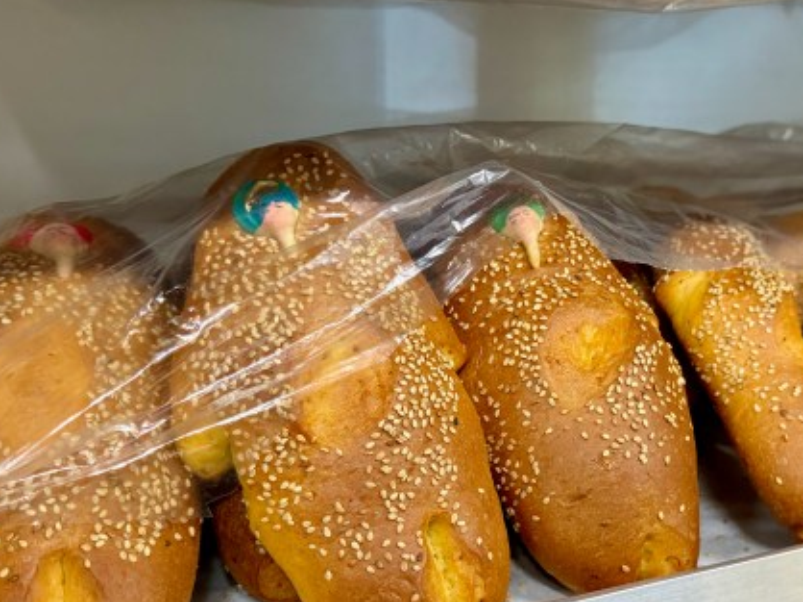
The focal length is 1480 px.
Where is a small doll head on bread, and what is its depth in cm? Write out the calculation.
Pixel: (54, 243)
Edges: (16, 235), (91, 247)
Size in the image = √((91 − 16)² + (247 − 235)²) = 76 px
Physical size ≈ 3.5 cm
Depth = focal length × physical size ÷ size in the image = 1480 × 3.5 ÷ 76 = 68.2 cm
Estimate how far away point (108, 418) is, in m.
0.629
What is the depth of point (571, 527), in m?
0.678
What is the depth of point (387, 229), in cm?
68.6
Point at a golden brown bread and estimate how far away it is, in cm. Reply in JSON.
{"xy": [77, 529], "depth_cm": 60.4}
